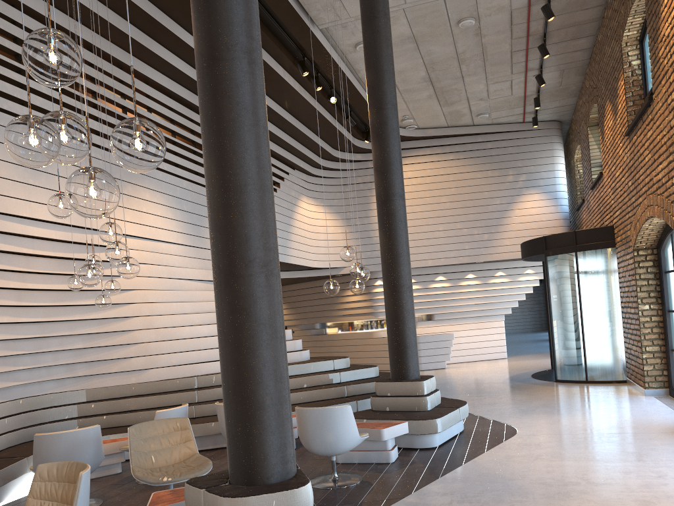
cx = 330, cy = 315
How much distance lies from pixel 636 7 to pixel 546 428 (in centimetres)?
561

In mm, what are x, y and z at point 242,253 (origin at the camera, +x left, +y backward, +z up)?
(465, -3075, 327)

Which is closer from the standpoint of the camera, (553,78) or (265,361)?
(265,361)

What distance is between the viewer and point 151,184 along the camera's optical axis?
827 cm

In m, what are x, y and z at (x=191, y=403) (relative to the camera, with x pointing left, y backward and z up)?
(1.91, -7.98, -1.20)

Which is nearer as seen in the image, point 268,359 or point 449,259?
point 268,359

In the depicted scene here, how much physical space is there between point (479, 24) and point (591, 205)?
5225 millimetres

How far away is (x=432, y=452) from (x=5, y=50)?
6.31 metres

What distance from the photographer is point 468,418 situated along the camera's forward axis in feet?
26.8

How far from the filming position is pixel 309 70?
10543 millimetres

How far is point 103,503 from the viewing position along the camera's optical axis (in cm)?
549

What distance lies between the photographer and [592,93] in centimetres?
1135

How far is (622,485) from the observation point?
15.5 ft

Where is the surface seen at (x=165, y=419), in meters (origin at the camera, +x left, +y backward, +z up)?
(1.52, -5.37, -0.96)

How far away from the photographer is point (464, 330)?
16756 millimetres

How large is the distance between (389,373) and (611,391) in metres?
3.62

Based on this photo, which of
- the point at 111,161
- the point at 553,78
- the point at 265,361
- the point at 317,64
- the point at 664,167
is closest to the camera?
the point at 265,361

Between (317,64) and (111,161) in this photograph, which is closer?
(111,161)

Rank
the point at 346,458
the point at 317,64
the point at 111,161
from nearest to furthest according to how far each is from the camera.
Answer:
1. the point at 346,458
2. the point at 111,161
3. the point at 317,64

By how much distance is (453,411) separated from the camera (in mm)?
6874

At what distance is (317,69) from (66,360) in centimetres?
673

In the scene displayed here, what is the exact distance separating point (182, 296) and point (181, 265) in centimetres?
52

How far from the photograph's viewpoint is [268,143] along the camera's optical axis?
3.23 metres
